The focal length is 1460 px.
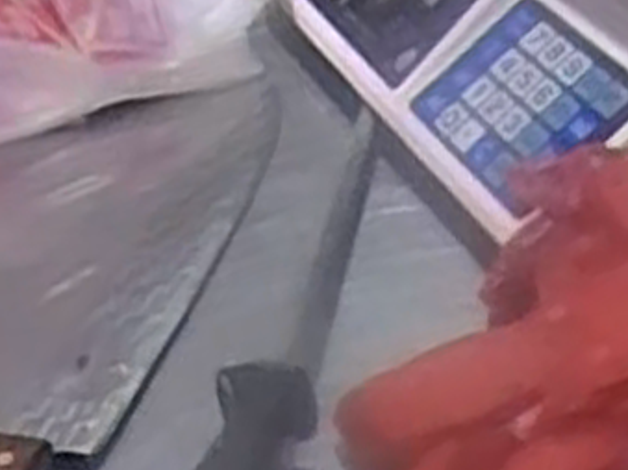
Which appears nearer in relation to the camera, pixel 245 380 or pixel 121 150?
pixel 245 380

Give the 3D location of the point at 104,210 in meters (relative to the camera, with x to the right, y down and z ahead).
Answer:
(-0.104, -0.012, 0.741)

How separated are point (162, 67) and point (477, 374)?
329mm

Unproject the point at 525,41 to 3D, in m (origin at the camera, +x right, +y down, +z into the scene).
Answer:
(0.102, -0.093, 0.703)

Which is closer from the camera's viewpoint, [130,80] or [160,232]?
[160,232]

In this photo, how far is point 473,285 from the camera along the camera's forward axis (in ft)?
2.036

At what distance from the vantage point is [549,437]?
19.42 inches

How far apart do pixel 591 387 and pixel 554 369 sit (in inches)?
1.05

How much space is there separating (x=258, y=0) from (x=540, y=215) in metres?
0.308

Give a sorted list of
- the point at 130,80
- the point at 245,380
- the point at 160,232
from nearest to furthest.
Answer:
the point at 245,380 → the point at 160,232 → the point at 130,80

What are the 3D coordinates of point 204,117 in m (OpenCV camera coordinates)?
(-0.059, -0.064, 0.810)

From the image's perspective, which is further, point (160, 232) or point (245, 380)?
point (160, 232)

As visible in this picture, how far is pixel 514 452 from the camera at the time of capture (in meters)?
0.498

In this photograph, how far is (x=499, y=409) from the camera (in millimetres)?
519

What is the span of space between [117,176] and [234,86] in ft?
0.323

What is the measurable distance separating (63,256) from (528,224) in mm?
238

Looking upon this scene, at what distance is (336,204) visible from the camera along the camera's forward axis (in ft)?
2.330

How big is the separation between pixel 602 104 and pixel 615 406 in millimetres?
206

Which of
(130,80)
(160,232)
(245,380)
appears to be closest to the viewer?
(245,380)

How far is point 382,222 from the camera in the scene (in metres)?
0.702

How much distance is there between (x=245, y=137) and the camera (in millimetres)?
793

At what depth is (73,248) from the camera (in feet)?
2.354

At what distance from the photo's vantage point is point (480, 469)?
0.494m
